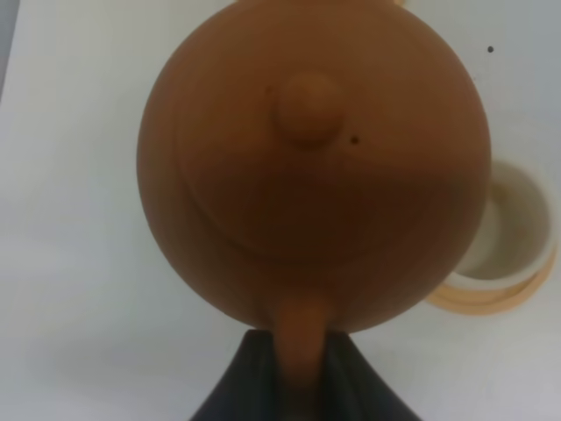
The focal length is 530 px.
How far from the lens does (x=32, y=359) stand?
273 millimetres

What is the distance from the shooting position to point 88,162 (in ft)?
0.884

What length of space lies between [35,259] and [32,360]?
51mm

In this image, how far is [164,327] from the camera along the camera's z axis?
26.0 centimetres

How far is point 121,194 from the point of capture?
267mm

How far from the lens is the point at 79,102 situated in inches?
10.66

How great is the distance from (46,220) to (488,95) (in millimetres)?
220

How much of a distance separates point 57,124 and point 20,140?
0.021 m

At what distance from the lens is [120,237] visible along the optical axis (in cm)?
26.7

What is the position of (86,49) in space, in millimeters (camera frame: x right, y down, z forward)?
(-98, -81, 272)

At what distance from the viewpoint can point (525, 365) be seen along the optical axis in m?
0.223

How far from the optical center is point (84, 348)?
0.268m

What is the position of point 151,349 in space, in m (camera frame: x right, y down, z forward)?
(-0.063, 0.068, 0.261)

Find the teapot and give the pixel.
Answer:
[311,167]

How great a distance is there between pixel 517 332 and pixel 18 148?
0.250 meters
